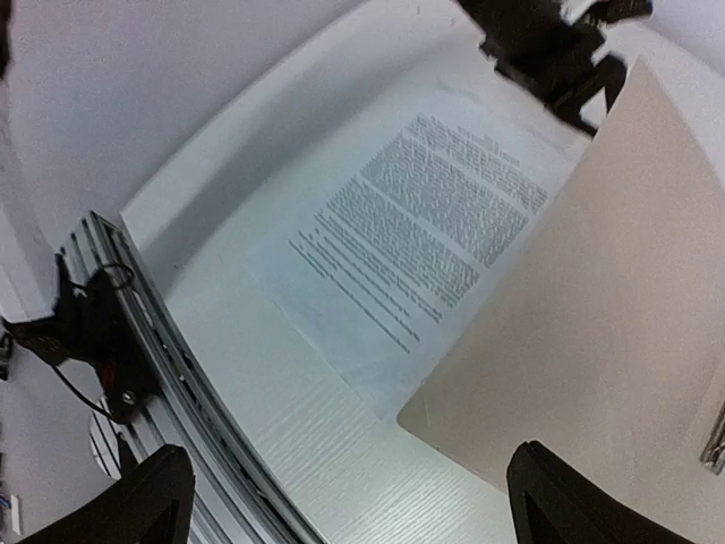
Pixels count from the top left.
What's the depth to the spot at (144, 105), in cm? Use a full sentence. The depth of the spot at (144, 105) is 42.5 cm.
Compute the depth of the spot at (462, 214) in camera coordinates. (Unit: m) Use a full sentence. The camera sees the spot at (462, 214) at a depth of 0.356 m.
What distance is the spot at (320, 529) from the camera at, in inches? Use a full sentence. The distance between the lens and the spot at (320, 529) is 11.3 in.
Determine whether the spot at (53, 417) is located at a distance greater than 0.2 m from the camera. yes
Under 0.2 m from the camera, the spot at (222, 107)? no
